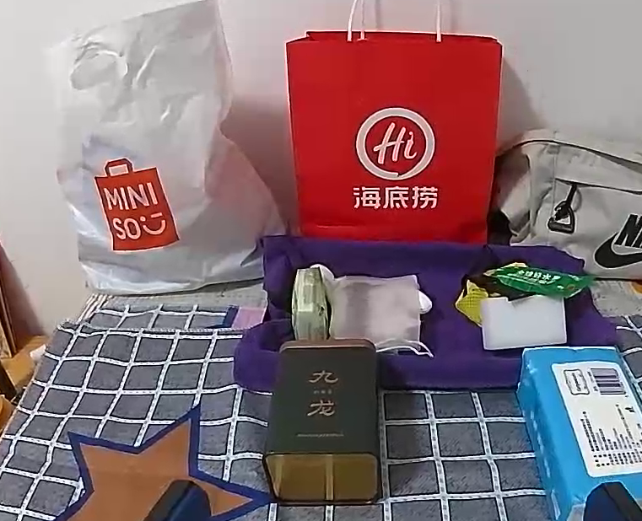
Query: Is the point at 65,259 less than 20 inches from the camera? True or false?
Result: False.
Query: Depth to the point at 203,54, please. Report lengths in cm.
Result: 47.2 centimeters.
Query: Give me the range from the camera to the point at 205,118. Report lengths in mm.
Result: 497 millimeters.
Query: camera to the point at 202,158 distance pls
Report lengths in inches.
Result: 19.9 inches.
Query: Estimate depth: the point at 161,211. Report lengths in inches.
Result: 20.8 inches.
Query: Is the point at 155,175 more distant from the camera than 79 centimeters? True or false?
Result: False.
